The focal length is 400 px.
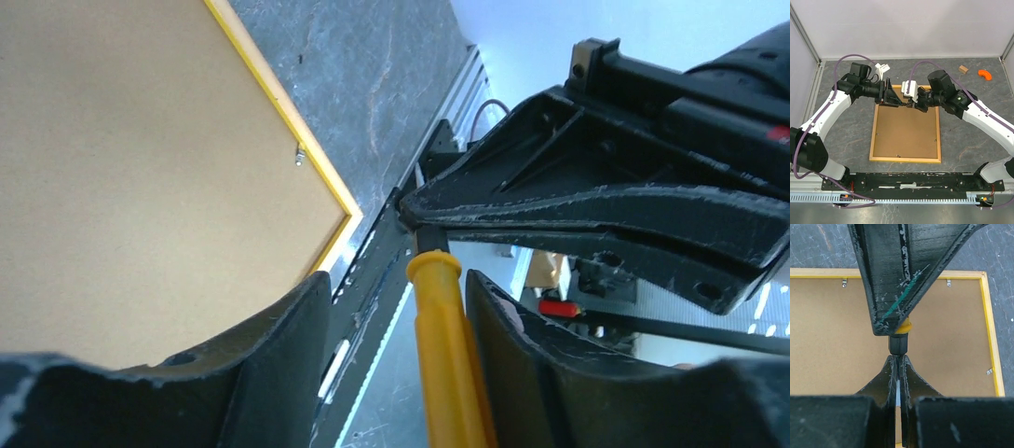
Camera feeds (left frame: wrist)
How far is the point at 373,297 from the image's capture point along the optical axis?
528 millimetres

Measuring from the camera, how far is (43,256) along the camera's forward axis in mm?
245

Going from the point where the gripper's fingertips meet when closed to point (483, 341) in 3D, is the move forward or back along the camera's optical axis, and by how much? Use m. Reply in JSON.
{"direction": "back", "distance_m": 0.042}

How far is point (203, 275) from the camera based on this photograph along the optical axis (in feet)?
1.08

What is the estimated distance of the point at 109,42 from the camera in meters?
0.27

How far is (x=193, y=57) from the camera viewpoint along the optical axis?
1.036ft

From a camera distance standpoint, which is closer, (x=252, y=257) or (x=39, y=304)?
(x=39, y=304)

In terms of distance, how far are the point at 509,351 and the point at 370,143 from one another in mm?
452

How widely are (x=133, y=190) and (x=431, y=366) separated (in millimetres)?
269

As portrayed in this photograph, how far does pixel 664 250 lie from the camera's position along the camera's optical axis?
0.464 ft

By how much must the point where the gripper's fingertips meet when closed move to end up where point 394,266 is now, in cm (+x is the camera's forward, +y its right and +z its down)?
(41.3, -0.8, 3.9)

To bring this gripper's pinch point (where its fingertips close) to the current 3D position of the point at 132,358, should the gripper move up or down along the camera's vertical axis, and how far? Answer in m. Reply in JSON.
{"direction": "down", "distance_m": 0.077}

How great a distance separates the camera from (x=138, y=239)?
0.936ft

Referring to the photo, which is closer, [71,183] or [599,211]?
[599,211]

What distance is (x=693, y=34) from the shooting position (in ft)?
1.96

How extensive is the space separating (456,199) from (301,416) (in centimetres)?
9.4

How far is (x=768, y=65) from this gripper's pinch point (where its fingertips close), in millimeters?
168

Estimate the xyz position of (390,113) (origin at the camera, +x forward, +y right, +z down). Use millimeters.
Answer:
(545, -14, -151)

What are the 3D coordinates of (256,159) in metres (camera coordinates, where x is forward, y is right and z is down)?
(0.366, -0.132, -0.060)

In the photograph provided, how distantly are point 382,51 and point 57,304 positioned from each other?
433mm

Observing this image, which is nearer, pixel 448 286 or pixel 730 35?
pixel 448 286

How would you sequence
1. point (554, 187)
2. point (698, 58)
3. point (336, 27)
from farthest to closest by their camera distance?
point (698, 58)
point (336, 27)
point (554, 187)

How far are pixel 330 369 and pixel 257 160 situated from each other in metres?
0.25

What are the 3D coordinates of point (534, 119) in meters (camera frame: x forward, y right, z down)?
(0.174, 0.058, -0.045)

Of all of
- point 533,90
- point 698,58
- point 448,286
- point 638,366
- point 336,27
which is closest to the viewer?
point 638,366

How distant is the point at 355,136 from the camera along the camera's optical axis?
488mm

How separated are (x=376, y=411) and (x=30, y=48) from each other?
500mm
